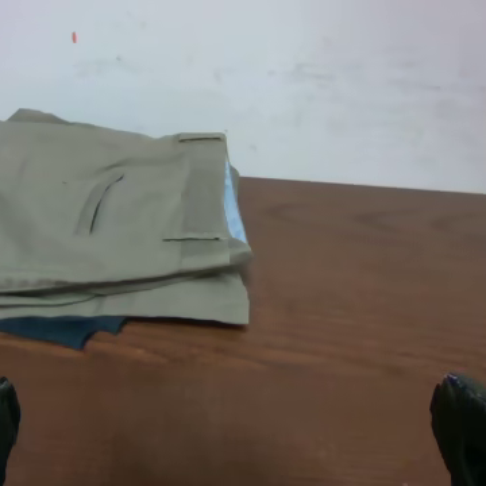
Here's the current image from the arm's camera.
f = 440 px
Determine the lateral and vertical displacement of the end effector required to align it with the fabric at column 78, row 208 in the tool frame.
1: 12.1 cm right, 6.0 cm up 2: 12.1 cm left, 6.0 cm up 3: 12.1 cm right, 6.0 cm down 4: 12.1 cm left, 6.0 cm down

4

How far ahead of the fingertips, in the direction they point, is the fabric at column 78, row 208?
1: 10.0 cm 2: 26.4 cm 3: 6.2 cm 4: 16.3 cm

2

